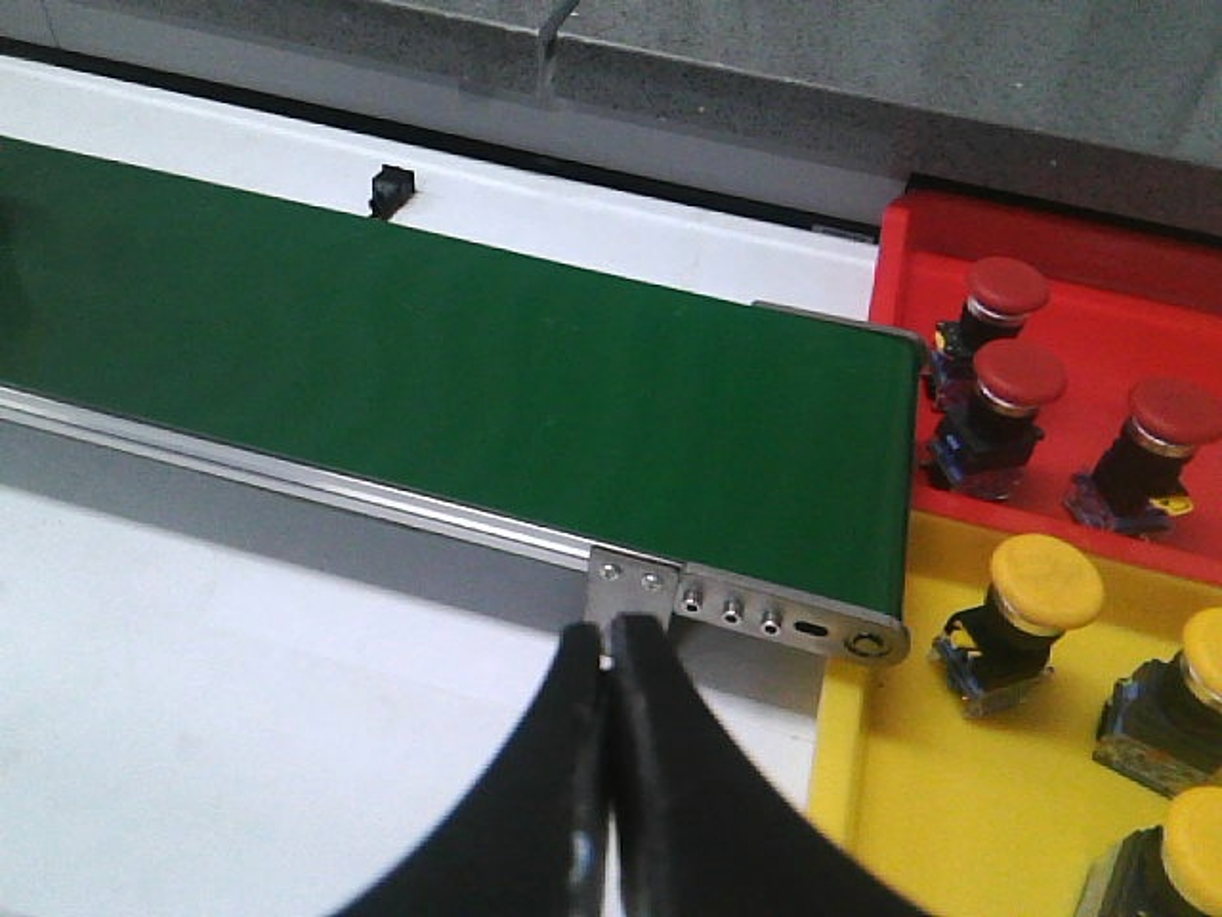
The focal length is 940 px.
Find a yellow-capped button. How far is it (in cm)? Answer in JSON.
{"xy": [1203, 631], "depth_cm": 31.5}
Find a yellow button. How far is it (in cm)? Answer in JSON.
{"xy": [1045, 577], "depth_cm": 32.4}
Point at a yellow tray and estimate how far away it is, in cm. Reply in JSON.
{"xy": [982, 816], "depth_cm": 34.4}
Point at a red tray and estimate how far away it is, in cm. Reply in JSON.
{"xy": [1135, 310], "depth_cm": 55.1}
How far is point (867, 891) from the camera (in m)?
0.062
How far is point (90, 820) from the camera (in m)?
0.328
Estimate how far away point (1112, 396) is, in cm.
50.0
